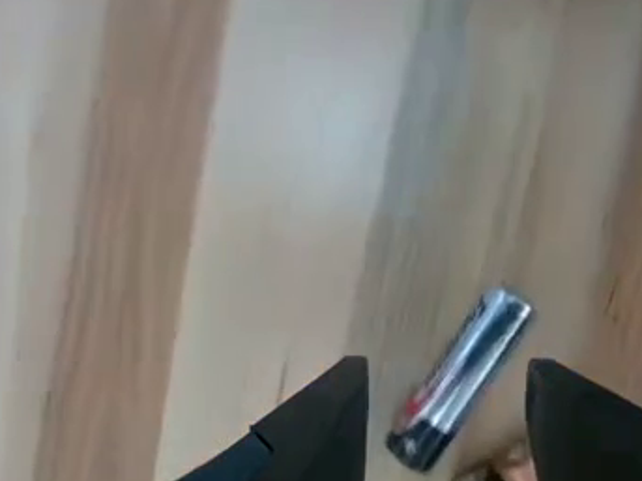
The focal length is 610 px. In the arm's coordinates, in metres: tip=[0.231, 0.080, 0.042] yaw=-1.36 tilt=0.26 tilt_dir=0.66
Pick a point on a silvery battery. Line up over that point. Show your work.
Silvery battery: pixel (461, 378)
Where the gripper would land: (458, 343)
Gap right in the image: about 0.001 m
Gap up in the image: about -0.009 m
Image right, in the arm's axes = (cos(yaw), sin(yaw)) = (cos(-1.36), sin(-1.36)) = (0.209, -0.978)
Image up, in the arm's axes = (-sin(yaw), cos(yaw)) = (0.978, 0.209)
Move = gap right * image right + gap up * image up = 0.001 * (0.209, -0.978) + (-0.009) * (0.978, 0.209) = (-0.009, -0.003) m
New position = tip + move = (0.231, 0.080) + (-0.009, -0.003) = (0.222, 0.077) m
Distance to move = sqrt((-0.009)^2 + (-0.003)^2) = 0.009 m
Lined up already (within 0.02 m)? 0.009 < 0.02, so yes
